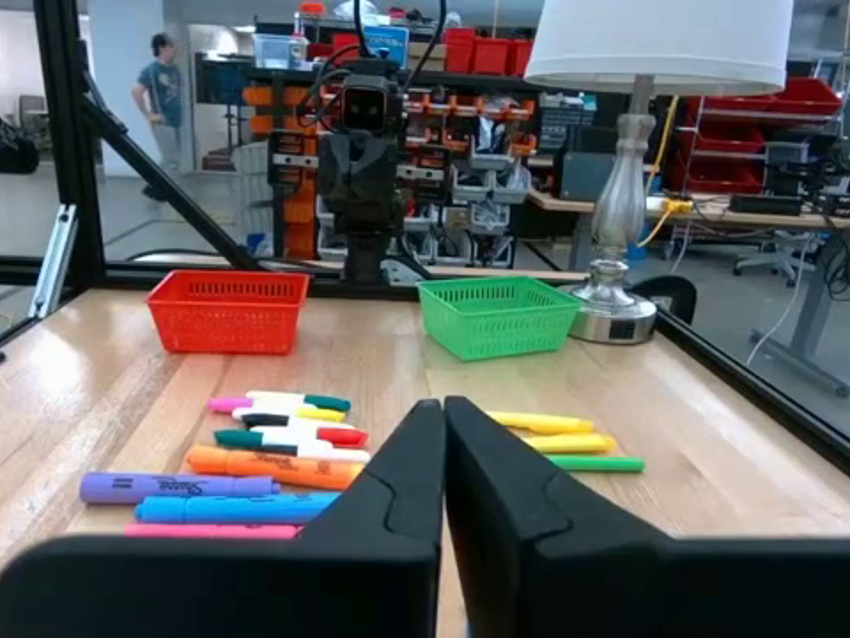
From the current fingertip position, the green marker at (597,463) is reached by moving 0.143 m to the right, 0.181 m down and 0.249 m forward.
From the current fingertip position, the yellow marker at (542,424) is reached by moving 0.117 m to the right, 0.180 m down and 0.302 m forward.
